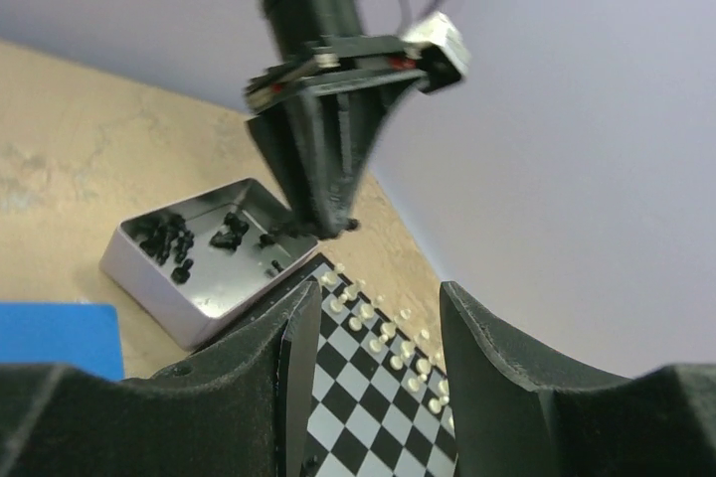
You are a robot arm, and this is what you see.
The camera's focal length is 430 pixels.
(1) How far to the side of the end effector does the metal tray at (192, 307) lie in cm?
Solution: Left by 14.8 cm.
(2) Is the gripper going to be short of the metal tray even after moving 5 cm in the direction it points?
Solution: Yep.
